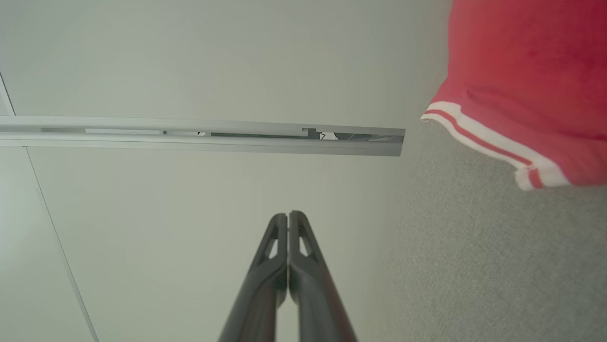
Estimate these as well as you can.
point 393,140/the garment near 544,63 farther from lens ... point 393,140
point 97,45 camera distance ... 0.62 m
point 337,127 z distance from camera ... 0.70 m
